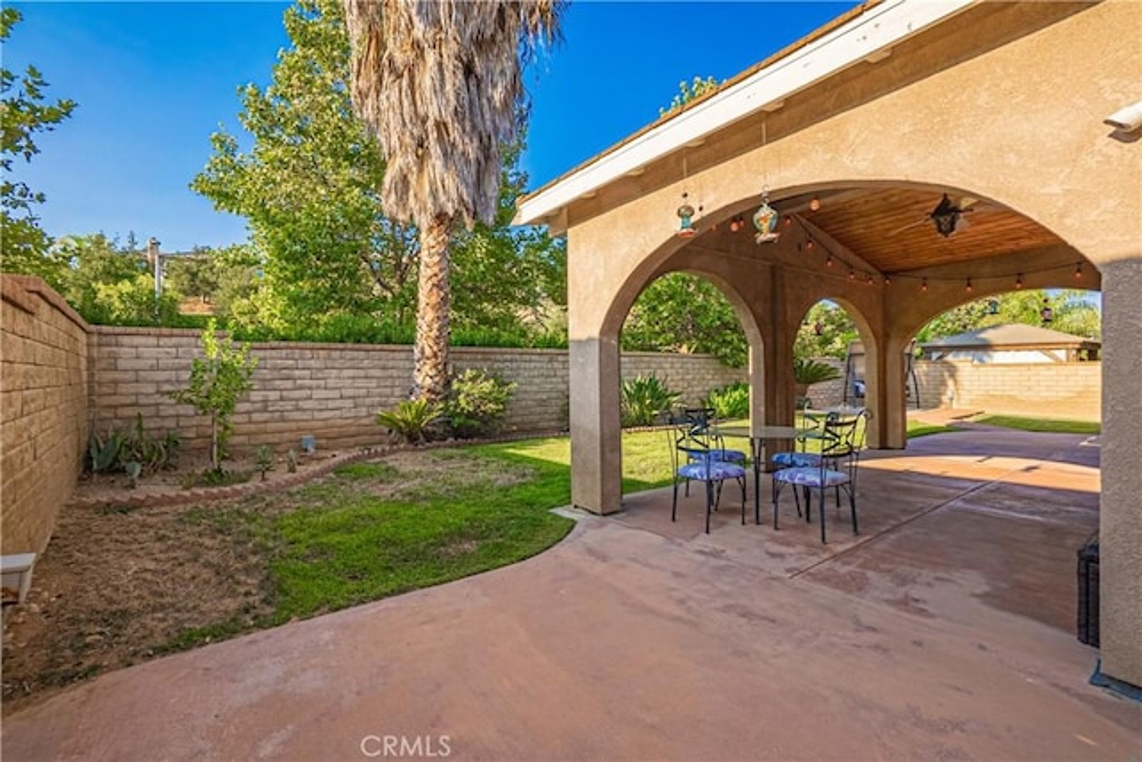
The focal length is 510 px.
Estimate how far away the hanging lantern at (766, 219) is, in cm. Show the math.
Opposite edges: (764, 194), (771, 242)
Real size ≈ 38.1 cm
Apparent size = sqrt((771 - 764)^2 + (242 - 194)^2) = 49 px
Depth = focal length * real size / apparent size = 510 * 38.1 / 49 = 396.6 cm
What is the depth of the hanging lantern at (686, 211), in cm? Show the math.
Opposite edges: (685, 192), (685, 237)
Real size ≈ 39.7 cm
Apparent size = 237 - 192 = 45 px
Depth = focal length * real size / apparent size = 510 * 39.7 / 45 = 449.9 cm
